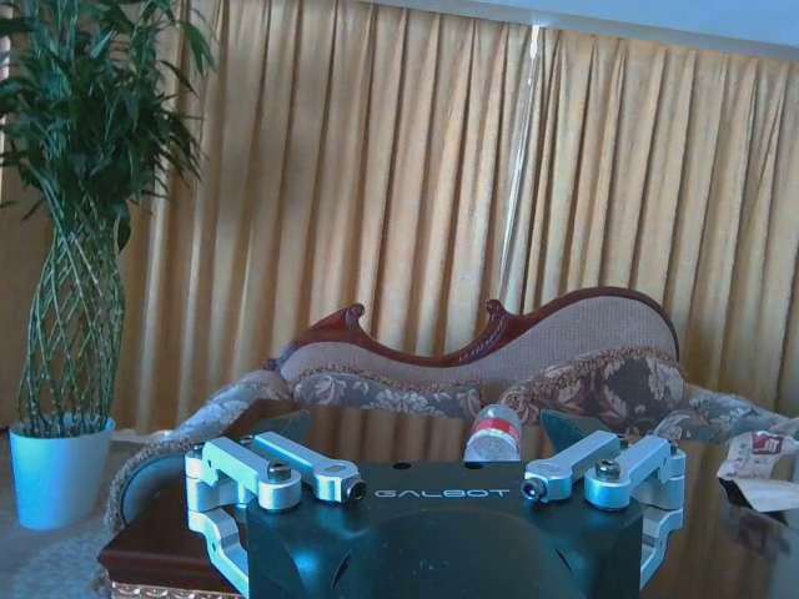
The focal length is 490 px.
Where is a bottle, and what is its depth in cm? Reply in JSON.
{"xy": [495, 439], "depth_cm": 58.5}
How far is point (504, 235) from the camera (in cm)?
251.2
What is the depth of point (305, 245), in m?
2.496
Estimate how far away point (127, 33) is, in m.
1.807
